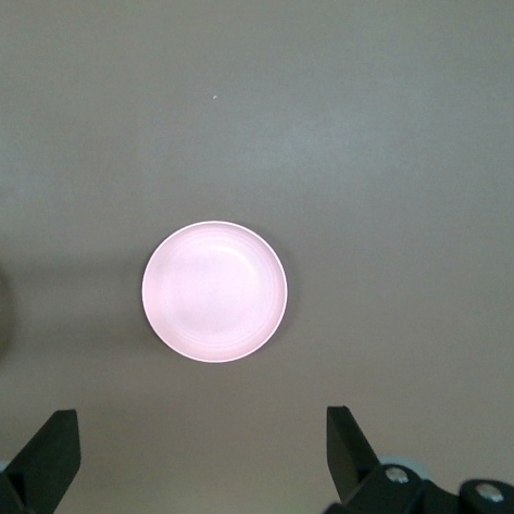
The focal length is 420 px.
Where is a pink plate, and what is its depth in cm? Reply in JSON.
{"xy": [214, 291], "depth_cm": 58.4}
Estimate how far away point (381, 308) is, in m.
0.597
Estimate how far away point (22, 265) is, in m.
0.587
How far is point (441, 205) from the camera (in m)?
0.575
